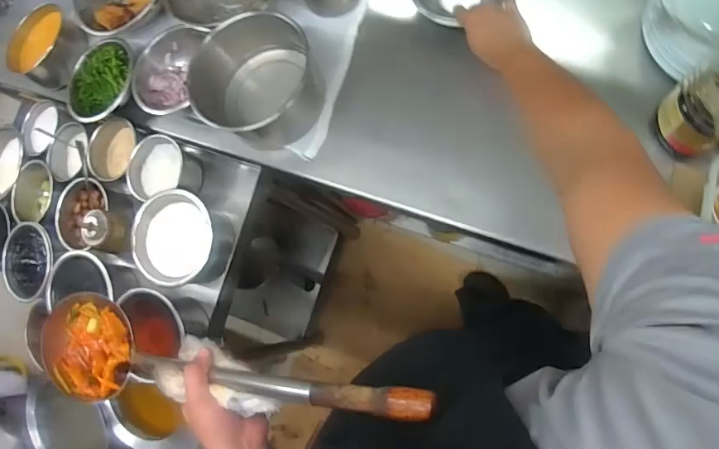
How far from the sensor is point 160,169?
2.732ft

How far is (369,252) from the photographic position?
5.099 ft

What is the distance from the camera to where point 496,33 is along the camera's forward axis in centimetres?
64.9

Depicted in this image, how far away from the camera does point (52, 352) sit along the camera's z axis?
1.917 feet

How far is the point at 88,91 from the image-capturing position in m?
0.844

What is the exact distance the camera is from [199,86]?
756 millimetres

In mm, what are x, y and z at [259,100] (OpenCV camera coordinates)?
(-165, -203, 808)

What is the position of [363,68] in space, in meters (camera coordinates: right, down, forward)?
(0.005, -0.266, 0.840)

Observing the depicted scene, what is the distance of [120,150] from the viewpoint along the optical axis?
0.890 metres

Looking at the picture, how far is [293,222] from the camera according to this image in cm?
140.5

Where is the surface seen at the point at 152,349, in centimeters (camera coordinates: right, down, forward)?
(-35.0, 21.2, 79.1)

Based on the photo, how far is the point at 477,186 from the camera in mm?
763
